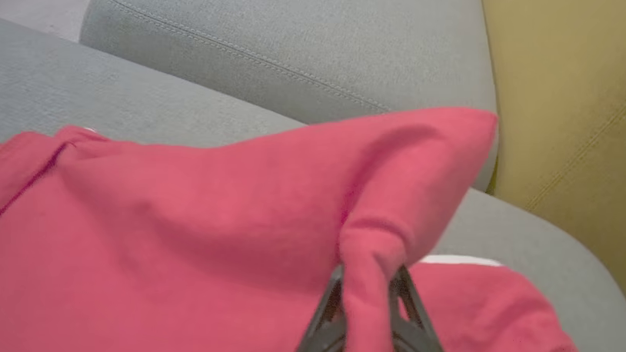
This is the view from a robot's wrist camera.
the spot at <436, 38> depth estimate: 0.61 m.
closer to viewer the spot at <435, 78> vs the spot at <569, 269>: The spot at <569, 269>.
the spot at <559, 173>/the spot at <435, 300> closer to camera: The spot at <435, 300>.
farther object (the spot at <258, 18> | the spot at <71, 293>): The spot at <258, 18>.
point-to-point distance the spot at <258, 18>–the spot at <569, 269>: 0.44 m.
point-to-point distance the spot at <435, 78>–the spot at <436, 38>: 0.12 m.
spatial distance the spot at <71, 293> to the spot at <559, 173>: 0.48 m.
